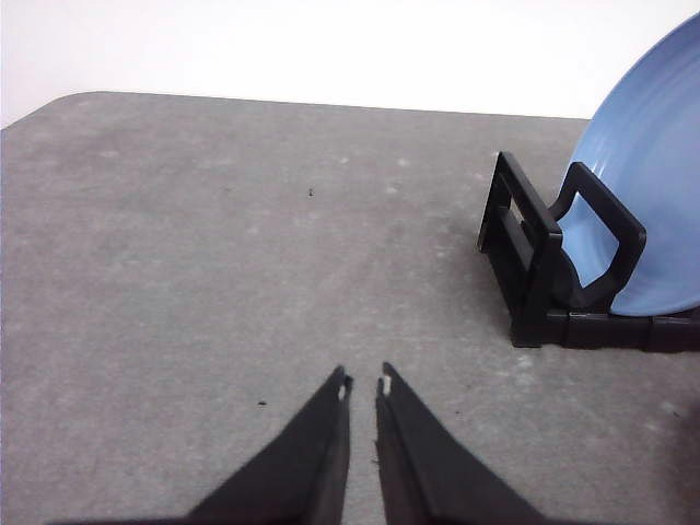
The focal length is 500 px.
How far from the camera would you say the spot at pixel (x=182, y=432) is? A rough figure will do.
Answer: 24 cm.
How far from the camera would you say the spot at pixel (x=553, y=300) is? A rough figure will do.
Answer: 30 cm.
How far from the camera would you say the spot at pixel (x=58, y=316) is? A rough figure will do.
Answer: 30 cm.
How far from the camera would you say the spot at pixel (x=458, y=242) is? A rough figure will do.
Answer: 41 cm.
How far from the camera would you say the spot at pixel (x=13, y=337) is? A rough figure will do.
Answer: 28 cm.
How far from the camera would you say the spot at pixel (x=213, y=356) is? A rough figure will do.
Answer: 28 cm.
